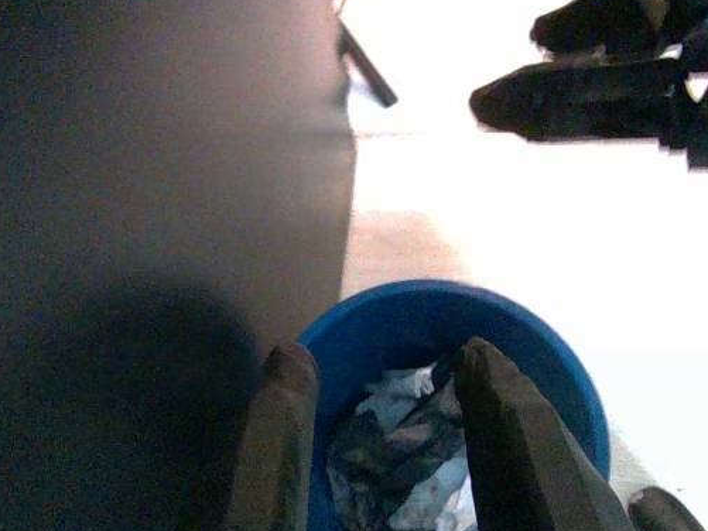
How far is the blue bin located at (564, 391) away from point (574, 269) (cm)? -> Approximately 31.7 centimetres.
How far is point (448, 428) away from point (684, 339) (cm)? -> Approximately 37.3 centimetres.
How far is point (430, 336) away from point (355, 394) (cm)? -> Approximately 10.6 centimetres.
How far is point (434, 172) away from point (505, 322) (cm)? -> Approximately 39.2 centimetres.
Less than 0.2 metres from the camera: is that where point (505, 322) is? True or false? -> False.
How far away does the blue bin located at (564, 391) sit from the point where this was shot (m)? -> Somewhere near 0.494 metres.
